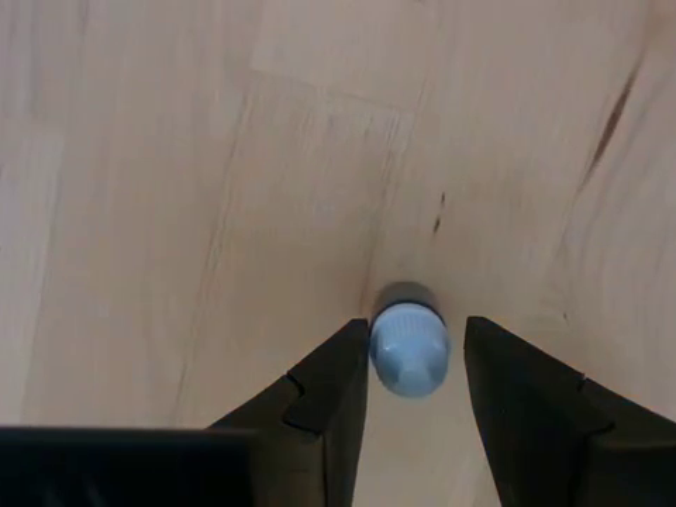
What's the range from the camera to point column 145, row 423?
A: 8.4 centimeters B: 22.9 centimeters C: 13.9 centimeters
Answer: C
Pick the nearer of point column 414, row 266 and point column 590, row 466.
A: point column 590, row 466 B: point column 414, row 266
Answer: A
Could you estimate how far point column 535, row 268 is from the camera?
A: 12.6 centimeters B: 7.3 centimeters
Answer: A
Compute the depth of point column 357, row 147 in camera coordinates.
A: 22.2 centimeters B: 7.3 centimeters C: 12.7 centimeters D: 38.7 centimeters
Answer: C
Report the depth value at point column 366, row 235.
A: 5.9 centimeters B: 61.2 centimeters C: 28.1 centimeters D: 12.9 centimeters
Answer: D
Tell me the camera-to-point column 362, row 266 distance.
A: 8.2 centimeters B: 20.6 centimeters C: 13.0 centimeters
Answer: C
